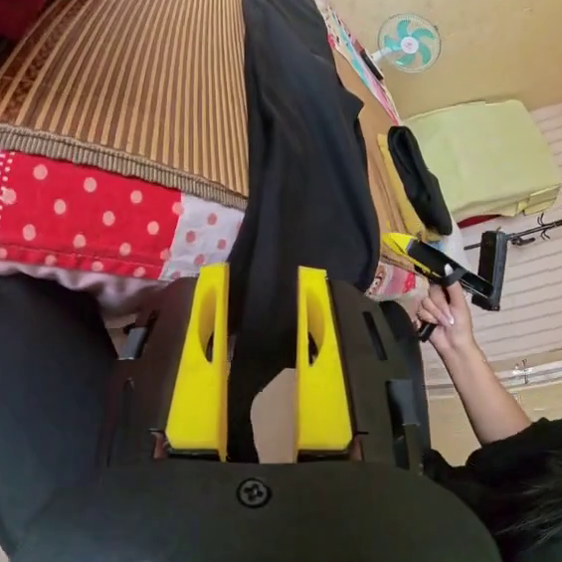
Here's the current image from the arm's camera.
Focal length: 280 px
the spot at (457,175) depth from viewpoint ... 80in
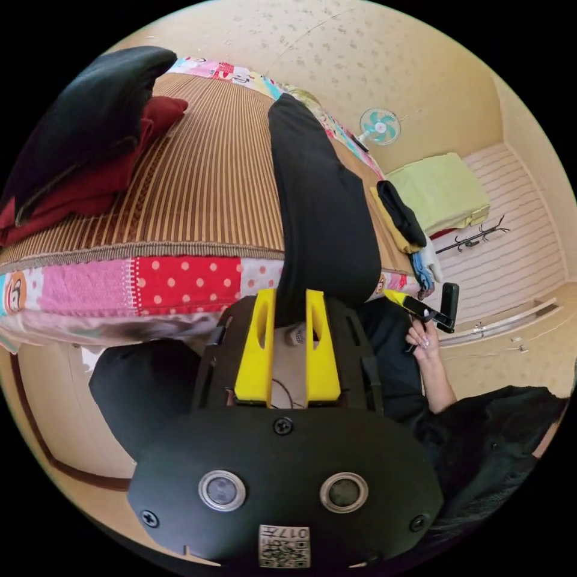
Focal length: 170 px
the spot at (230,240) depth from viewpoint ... 9in
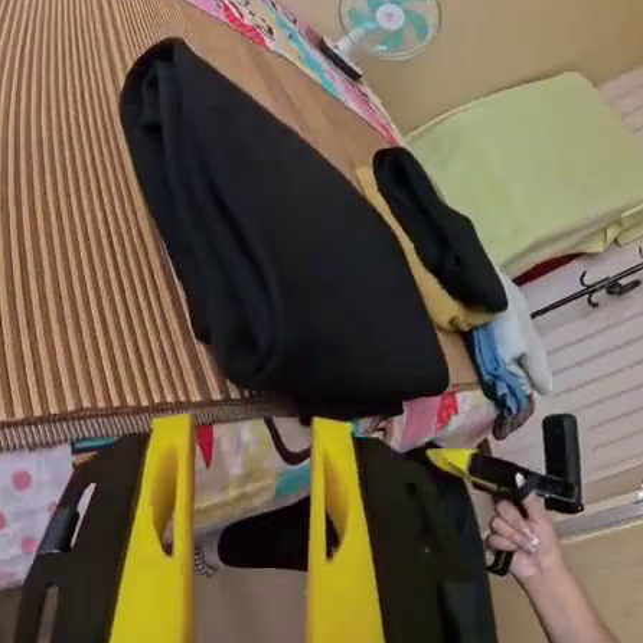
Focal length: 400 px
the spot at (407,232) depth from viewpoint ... 32in
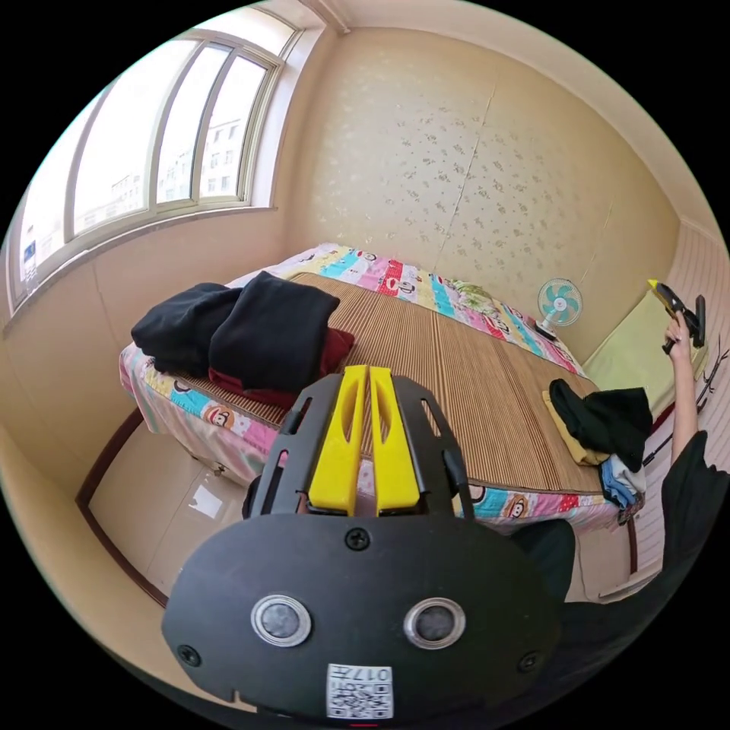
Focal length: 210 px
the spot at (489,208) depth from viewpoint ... 50in
